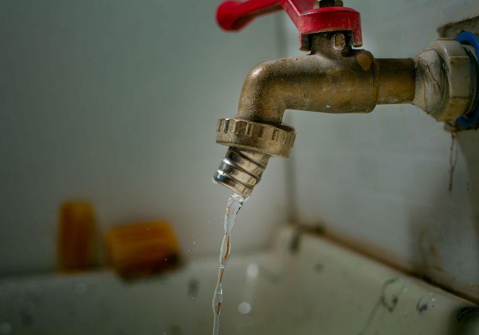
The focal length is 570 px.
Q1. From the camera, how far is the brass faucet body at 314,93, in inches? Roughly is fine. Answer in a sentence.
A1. The brass faucet body at 314,93 appears at a camera distance of 10 in.

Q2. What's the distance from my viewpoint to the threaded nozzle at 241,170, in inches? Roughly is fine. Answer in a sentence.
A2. The z-distance from the camera to the threaded nozzle at 241,170 is 9 in.

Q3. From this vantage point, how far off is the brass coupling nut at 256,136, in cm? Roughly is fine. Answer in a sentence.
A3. The z-distance from the camera to the brass coupling nut at 256,136 is 23 cm.

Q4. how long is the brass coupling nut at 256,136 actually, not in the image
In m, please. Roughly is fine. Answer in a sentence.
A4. The overall length of the brass coupling nut at 256,136 works out to 0.03 m.

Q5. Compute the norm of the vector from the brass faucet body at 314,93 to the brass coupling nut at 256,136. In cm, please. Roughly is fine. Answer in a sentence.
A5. The actual distance between the brass faucet body at 314,93 and the brass coupling nut at 256,136 is close to 3 cm.

